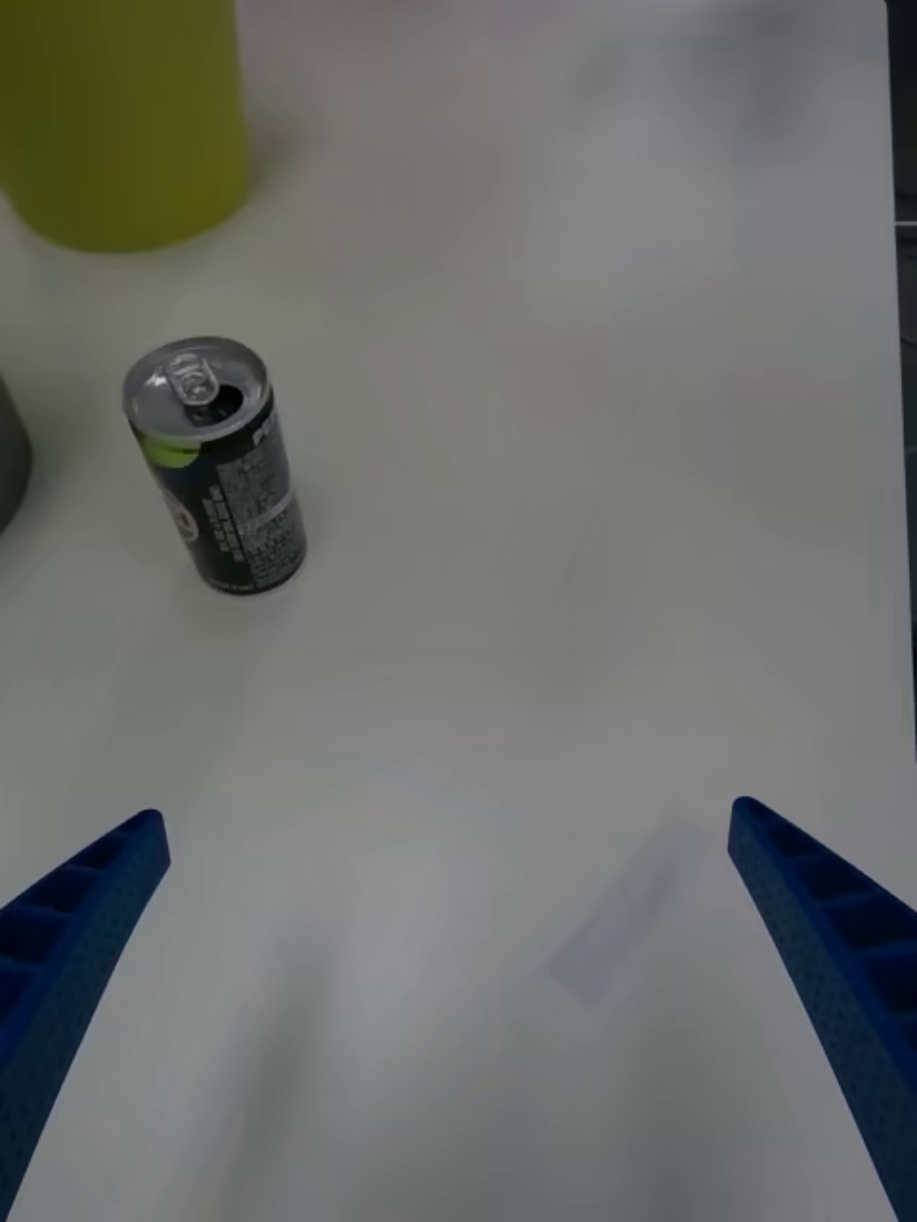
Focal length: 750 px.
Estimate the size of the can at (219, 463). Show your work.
Physical size: about 11.2 cm
Edge pixels: (178, 340), (263, 593)
Apparent size = sqrt((263 - 178)^2 + (593 - 340)^2) = 267 px
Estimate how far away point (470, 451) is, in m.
0.388
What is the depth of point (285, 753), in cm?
30.7
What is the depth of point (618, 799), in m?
0.302
